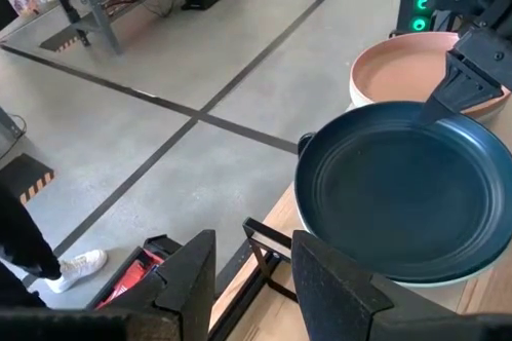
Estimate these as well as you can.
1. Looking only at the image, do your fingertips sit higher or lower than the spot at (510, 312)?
higher
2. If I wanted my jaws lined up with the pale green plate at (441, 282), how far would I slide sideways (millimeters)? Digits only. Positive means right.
162
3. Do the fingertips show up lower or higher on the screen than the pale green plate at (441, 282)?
higher
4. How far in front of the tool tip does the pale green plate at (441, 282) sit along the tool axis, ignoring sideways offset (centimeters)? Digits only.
12.8
